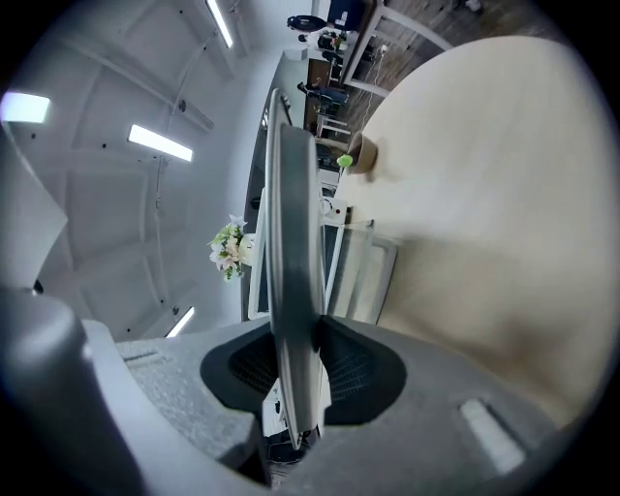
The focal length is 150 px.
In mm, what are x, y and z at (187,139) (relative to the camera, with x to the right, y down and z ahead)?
(-2542, -2265, 2197)

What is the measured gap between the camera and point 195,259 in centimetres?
332.7

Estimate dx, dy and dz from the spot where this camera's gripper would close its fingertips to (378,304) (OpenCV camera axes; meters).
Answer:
(0.127, 0.047, 0.115)

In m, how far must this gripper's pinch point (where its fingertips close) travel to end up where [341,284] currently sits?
0.333

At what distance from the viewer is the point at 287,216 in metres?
0.080

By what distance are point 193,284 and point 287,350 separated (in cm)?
475.6

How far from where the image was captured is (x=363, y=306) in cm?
22.6

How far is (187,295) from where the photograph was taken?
326.9 cm

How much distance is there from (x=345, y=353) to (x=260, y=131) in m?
4.080

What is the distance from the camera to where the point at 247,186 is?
3.162 meters

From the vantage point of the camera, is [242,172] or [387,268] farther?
[242,172]

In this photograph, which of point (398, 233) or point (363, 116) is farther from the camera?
point (363, 116)

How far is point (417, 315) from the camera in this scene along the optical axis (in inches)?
5.67

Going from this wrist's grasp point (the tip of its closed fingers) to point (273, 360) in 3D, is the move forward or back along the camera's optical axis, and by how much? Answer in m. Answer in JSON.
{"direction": "back", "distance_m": 0.027}

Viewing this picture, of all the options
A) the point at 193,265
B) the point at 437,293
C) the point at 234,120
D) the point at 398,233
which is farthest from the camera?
the point at 193,265

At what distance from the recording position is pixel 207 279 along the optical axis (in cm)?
353.9

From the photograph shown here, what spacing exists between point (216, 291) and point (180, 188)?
9.227 feet

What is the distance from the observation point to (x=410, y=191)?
185 mm

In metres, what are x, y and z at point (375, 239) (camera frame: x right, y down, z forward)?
(0.108, -0.008, 0.217)

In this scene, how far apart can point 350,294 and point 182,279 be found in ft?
14.304

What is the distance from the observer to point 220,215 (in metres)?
3.232

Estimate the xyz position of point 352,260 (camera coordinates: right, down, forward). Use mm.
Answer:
(118, 40, 369)

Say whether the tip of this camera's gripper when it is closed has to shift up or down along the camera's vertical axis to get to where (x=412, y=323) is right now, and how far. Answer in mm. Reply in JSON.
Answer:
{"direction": "down", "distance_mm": 45}

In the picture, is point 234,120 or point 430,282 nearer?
point 430,282

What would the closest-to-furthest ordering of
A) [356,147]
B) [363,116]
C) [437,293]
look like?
[437,293] < [356,147] < [363,116]

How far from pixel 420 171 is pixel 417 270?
0.138 m

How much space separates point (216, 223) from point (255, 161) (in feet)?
5.858
